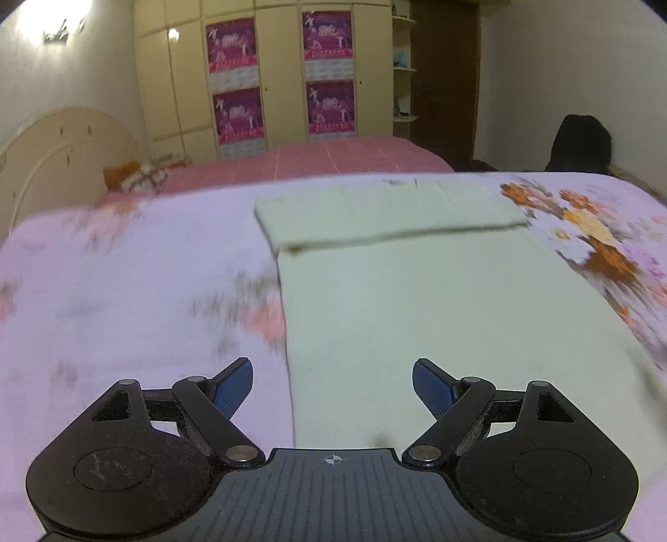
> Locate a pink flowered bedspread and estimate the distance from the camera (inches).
x=124, y=300, 11.9 inches
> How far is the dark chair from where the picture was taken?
~63.1 inches
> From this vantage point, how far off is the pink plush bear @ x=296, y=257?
No pink plush bear in view, so I can't say.
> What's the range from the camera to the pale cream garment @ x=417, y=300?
~11.8 inches
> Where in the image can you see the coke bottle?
The camera can't see the coke bottle from here.
